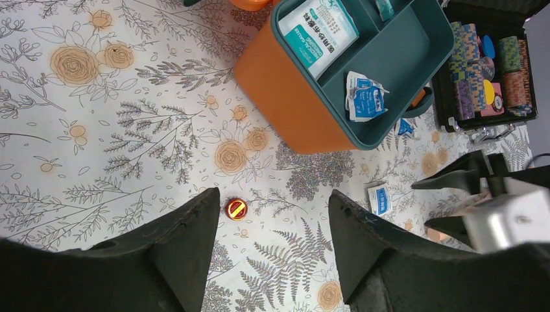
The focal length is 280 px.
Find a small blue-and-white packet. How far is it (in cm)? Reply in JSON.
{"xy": [366, 101], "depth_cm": 28.9}
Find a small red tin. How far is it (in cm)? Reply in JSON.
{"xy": [236, 208], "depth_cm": 33.1}
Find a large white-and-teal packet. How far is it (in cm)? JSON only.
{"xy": [319, 29], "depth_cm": 26.5}
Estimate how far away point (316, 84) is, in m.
0.242
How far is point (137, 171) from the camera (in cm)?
29.3
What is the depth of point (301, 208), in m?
0.377
